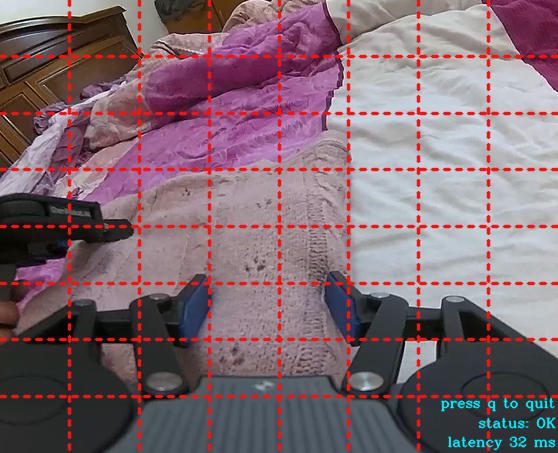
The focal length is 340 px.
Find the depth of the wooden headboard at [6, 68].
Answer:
95.8cm
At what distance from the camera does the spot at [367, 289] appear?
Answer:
19.4cm
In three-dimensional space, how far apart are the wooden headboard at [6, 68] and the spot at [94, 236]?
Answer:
139.2cm
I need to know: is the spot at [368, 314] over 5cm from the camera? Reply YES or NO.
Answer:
YES
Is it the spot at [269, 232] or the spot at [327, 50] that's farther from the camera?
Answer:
the spot at [327, 50]
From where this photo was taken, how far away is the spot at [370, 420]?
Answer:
4.9cm
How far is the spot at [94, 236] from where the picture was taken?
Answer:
20.6cm
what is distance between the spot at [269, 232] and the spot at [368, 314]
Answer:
8.8cm
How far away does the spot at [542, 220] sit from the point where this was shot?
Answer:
17.1cm
